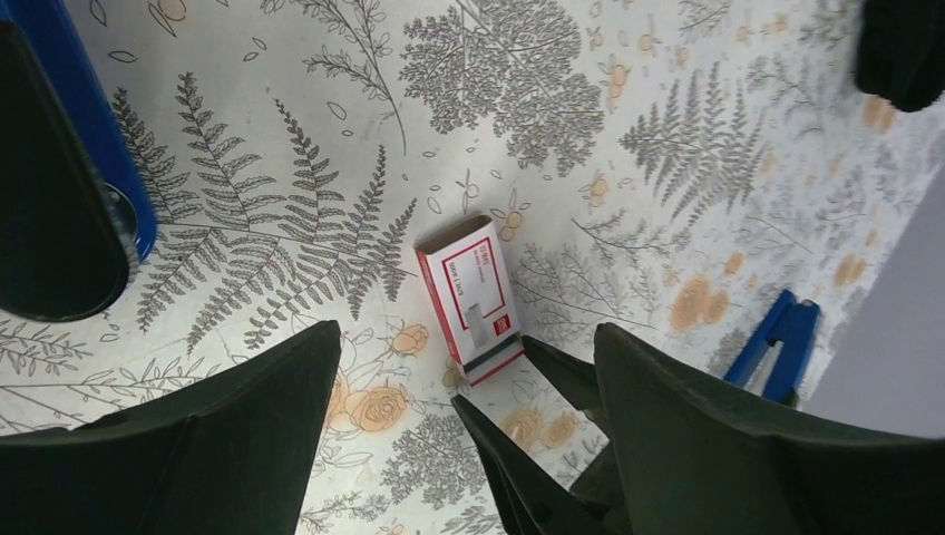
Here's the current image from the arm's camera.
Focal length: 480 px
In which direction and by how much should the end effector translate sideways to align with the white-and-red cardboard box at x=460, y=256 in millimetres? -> 4 millimeters to the left
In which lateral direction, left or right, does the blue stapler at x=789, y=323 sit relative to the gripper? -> right
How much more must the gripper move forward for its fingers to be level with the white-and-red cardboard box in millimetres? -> 67 millimeters
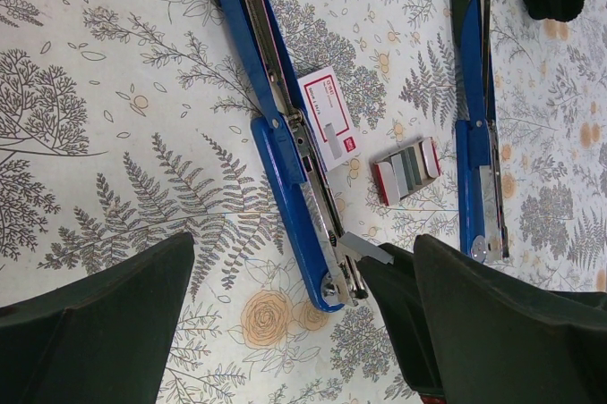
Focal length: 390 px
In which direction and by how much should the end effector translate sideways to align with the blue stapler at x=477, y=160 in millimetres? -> 167 millimeters to the right
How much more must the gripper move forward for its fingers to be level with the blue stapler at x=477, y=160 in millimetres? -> 186 millimeters
